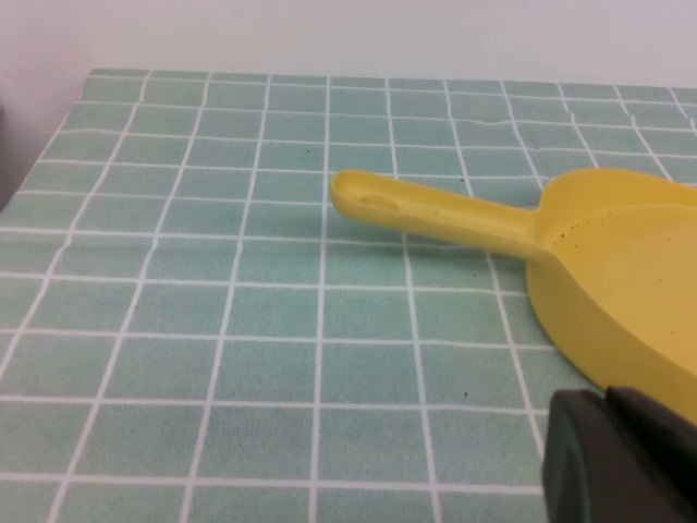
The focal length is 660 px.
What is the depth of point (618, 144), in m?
0.531
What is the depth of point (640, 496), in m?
0.077
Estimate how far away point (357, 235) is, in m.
0.428
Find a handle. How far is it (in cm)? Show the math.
Position in the image: (371, 198)
Edges: (331, 189), (533, 237)
Apparent span = sqrt((533 - 331)**2 + (237 - 189)**2) = 208 px
Real span ~ 10.6 cm
Depth = focal length * real span / apparent span = 660 * 10.6 / 208 = 33.6 cm
